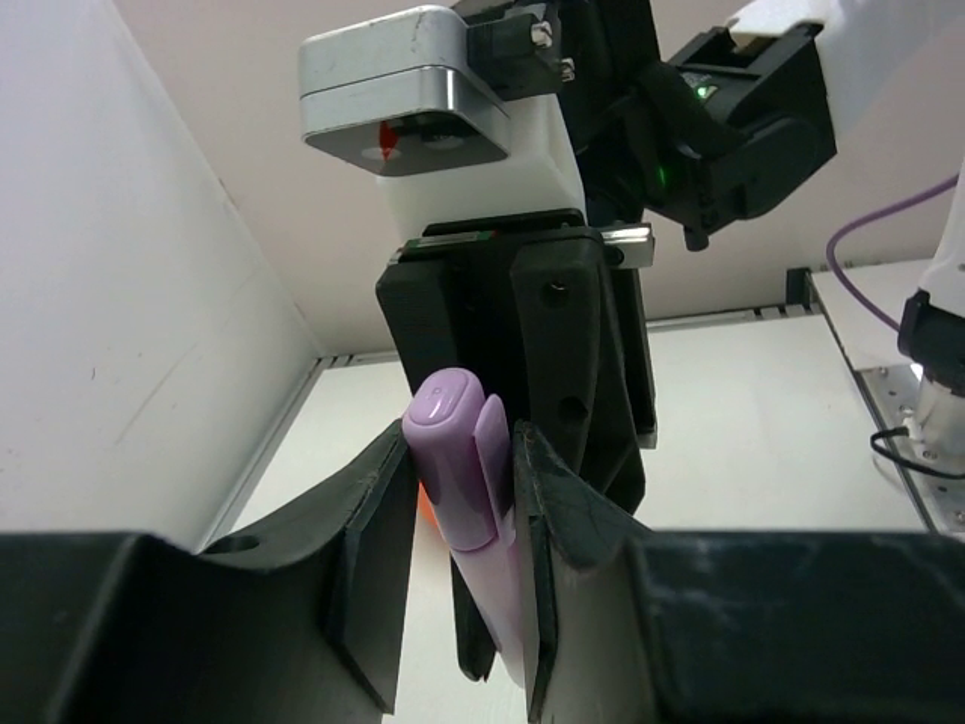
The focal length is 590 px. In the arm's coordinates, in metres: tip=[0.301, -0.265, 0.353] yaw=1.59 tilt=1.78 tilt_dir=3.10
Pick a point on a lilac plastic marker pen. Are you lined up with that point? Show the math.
Lilac plastic marker pen: at (454, 429)
Where the gripper would land, going straight down: (463, 434)
Error right in the image ≈ 0.003 m
Error up in the image ≈ -0.018 m
Image right, in the arm's axes = (cos(yaw), sin(yaw)) = (cos(1.59), sin(1.59)) = (-0.019, 1.000)
Image up, in the arm's axes = (-sin(yaw), cos(yaw)) = (-1.000, -0.019)
Move = error right × image right + error up × image up = 0.003 × (-0.019, 1.000) + (-0.018) × (-1.000, -0.019) = (0.018, 0.003) m
Goal = tip + move = (0.301, -0.265) + (0.018, 0.003) = (0.319, -0.262) m
Distance to move = √(0.018² + 0.003²) = 0.018 m
Lined up (within 0.02 m)? 0.018 < 0.02, so yes
